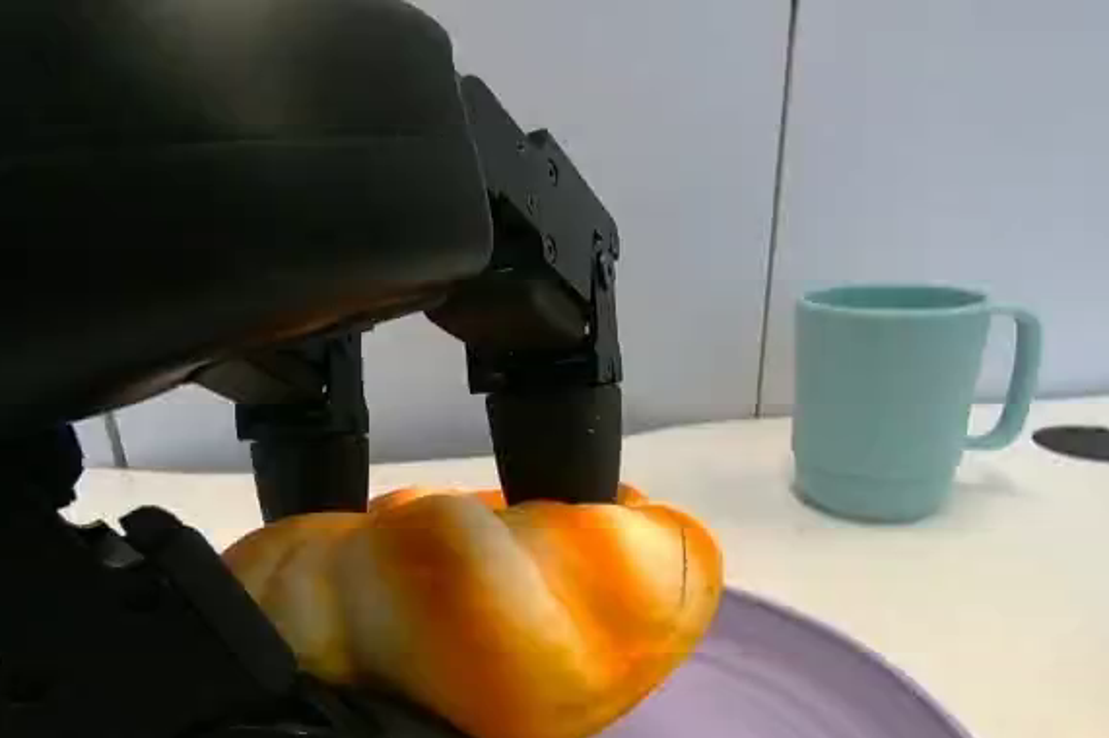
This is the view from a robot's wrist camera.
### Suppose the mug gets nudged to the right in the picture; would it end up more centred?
no

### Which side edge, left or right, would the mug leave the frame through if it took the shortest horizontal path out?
right

